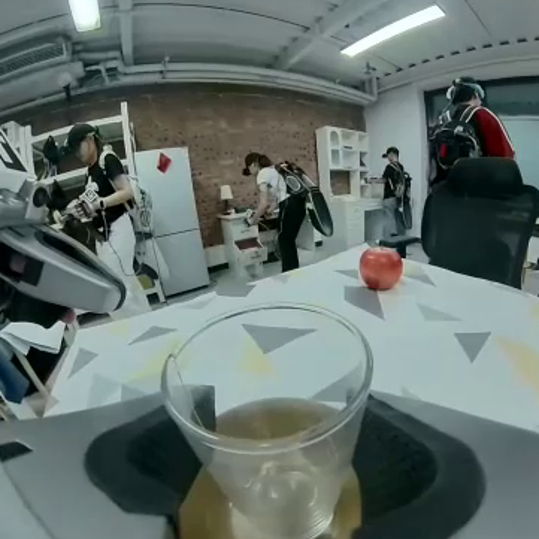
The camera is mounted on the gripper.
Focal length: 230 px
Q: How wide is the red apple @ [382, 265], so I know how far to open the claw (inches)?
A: 2.9 in
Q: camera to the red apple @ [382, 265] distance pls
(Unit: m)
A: 0.371 m
